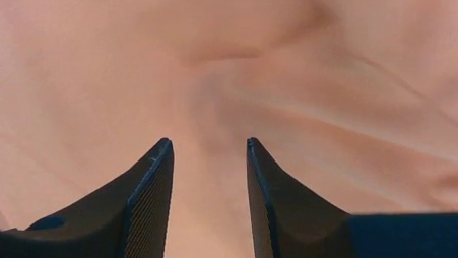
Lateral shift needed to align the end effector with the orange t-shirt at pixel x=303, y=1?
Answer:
Right by 3.9 cm
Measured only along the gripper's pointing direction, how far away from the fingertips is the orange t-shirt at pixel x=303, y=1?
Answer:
5.3 cm
